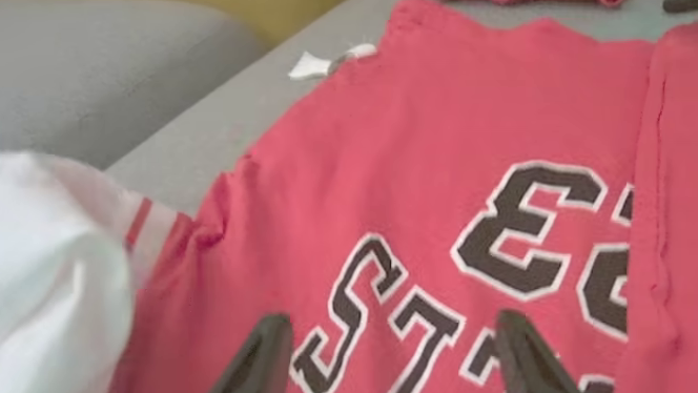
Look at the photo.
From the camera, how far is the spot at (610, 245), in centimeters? 18.0 centimeters.
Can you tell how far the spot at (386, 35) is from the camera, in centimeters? 36.8 centimeters.
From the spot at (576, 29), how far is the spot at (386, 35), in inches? 5.0 inches.
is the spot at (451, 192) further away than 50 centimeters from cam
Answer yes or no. No.
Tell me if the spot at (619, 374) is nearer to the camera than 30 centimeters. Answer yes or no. Yes.
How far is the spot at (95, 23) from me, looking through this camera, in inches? 24.0 inches.
